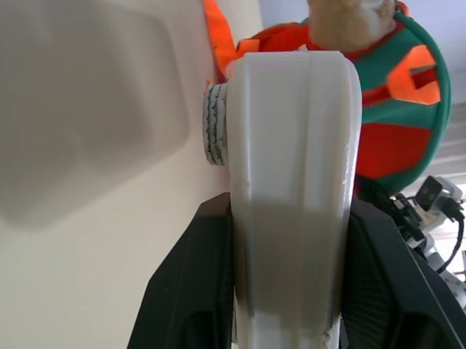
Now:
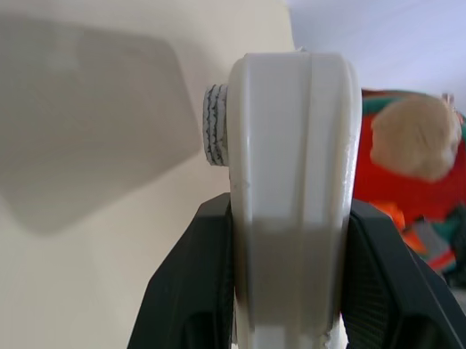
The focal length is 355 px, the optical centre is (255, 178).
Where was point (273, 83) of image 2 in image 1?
moved
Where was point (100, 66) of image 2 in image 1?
out of view
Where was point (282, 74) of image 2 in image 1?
moved
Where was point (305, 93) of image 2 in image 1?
moved
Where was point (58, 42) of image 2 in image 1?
out of view
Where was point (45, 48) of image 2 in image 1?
out of view
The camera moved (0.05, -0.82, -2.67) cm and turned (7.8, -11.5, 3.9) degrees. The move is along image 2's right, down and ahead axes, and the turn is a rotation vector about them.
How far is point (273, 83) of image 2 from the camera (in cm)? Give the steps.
Same point in image 1: it moved, so can't triangulate
Depth by eye ≈ 7.4 cm
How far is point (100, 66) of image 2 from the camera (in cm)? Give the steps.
Same point in image 1: out of view, so can't triangulate
Depth by eye ≈ 16.0 cm
